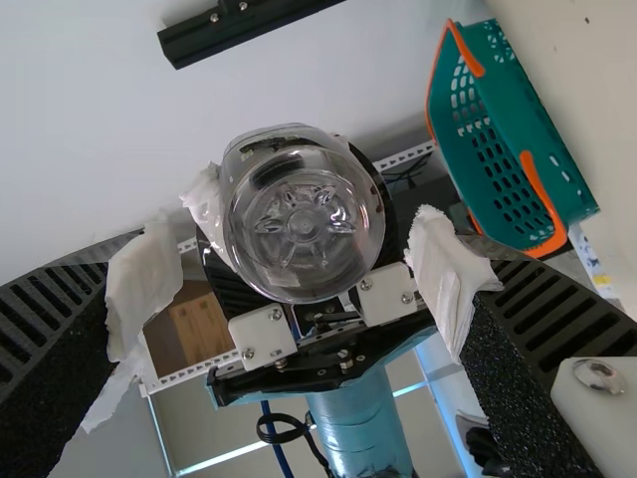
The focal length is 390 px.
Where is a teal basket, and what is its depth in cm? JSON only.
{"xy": [490, 104], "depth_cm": 53.9}
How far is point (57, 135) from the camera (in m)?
0.687
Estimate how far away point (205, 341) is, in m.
1.229
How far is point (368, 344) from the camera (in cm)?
24.0
